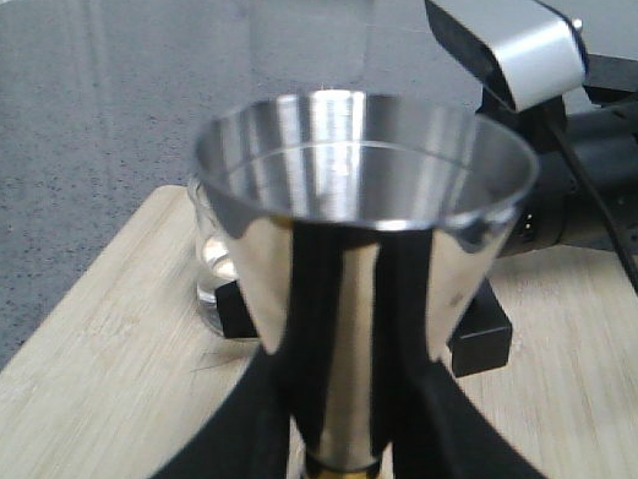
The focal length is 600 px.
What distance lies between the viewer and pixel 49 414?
0.220m

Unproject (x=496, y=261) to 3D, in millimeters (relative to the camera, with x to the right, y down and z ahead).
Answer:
(92, 11, 311)

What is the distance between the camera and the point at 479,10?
20.1 centimetres

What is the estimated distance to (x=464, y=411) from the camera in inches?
3.25

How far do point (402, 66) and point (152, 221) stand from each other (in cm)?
38.0

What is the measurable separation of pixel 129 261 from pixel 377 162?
20.9 cm

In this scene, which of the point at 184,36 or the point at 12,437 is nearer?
the point at 12,437

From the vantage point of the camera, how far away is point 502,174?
95 millimetres

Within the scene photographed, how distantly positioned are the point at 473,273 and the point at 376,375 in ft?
0.063

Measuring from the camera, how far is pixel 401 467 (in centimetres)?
7.5

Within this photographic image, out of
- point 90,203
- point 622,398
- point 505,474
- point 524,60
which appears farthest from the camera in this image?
point 90,203

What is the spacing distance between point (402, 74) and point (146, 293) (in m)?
0.407

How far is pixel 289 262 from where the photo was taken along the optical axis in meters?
0.073

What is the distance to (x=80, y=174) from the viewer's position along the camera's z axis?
1.280ft

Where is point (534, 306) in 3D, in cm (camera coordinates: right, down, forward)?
(10.2, 3.2, 28.3)

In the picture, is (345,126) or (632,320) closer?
(345,126)

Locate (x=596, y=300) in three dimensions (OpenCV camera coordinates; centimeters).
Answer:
(13.5, 3.0, 29.0)

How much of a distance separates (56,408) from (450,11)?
7.71 inches

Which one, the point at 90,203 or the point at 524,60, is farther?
the point at 90,203

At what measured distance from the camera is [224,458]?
0.244 ft

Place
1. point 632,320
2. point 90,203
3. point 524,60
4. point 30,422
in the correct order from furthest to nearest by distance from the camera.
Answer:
point 90,203 → point 632,320 → point 30,422 → point 524,60

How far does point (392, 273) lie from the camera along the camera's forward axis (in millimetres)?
71

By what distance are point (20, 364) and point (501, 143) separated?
8.19 inches
